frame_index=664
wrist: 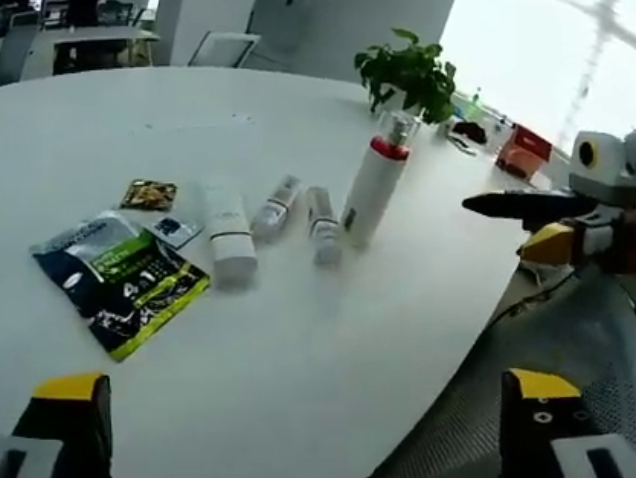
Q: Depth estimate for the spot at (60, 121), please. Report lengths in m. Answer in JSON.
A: {"value_m": 0.45}
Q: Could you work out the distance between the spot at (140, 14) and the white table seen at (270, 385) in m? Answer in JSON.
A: {"value_m": 4.70}
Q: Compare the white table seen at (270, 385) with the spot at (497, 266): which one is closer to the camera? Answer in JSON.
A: {"value": "white table seen at (270, 385)"}
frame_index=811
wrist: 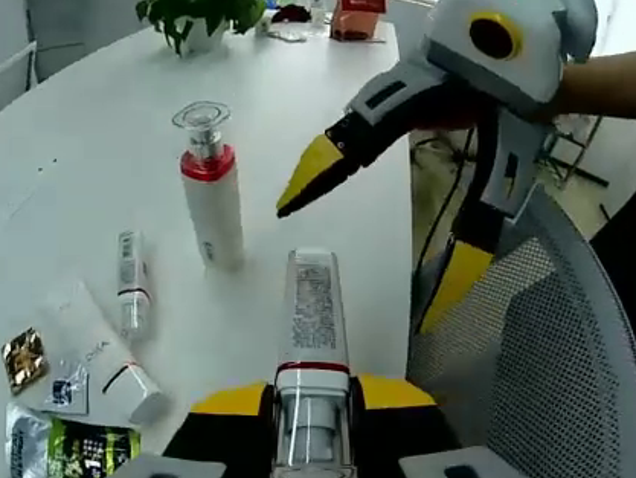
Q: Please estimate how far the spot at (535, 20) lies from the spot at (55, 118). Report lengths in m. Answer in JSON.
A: {"value_m": 0.86}
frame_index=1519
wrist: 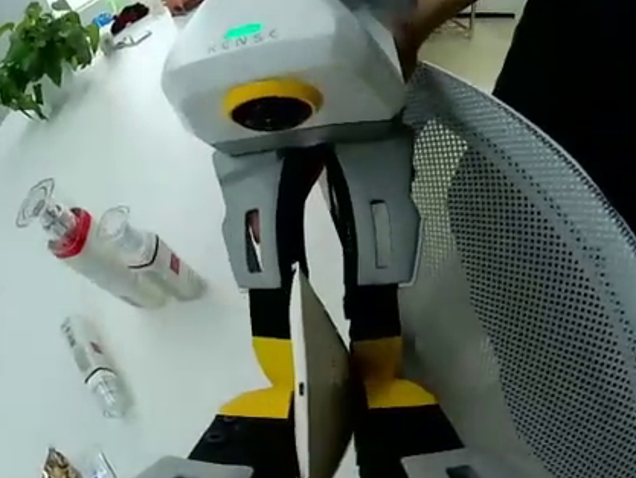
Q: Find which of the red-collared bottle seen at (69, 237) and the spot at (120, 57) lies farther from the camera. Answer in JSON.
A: {"value": "spot at (120, 57)"}
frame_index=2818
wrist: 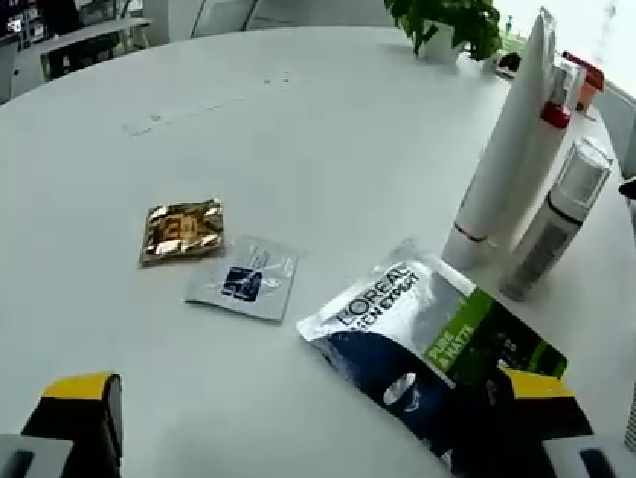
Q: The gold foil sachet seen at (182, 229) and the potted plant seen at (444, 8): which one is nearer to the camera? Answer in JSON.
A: {"value": "gold foil sachet"}
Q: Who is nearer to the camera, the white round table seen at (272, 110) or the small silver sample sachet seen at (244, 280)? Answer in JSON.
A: {"value": "small silver sample sachet"}
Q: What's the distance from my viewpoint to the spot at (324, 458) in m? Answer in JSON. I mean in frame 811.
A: {"value_m": 0.08}
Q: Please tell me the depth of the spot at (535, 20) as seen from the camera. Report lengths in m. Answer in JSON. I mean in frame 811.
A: {"value_m": 0.09}
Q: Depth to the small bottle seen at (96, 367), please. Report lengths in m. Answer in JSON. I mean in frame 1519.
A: {"value_m": 0.24}
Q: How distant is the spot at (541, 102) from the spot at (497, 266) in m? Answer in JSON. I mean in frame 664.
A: {"value_m": 2.17}
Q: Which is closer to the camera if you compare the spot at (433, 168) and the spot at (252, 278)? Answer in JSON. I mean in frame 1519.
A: {"value": "spot at (252, 278)"}
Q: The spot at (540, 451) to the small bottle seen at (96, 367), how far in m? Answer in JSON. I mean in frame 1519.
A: {"value_m": 0.37}
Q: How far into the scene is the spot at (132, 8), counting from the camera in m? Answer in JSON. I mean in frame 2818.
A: {"value_m": 2.71}
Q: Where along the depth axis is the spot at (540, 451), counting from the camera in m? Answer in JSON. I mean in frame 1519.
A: {"value_m": 0.14}
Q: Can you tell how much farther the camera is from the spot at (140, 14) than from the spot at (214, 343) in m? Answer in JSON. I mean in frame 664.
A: {"value_m": 2.76}
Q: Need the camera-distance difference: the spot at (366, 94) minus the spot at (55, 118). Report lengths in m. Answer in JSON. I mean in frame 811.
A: {"value_m": -0.37}
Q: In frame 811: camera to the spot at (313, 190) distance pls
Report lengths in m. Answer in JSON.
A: {"value_m": 0.17}
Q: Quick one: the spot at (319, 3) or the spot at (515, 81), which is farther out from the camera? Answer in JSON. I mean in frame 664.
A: {"value": "spot at (319, 3)"}
